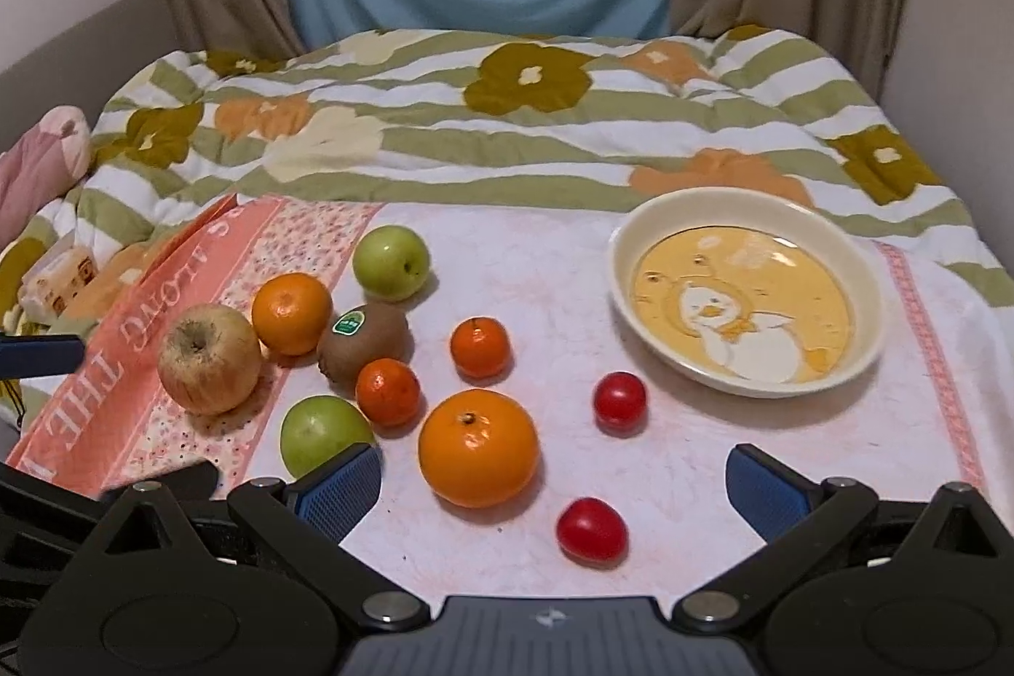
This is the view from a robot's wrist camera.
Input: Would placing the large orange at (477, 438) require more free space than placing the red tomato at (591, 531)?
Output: yes
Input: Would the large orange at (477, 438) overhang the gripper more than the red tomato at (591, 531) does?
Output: yes
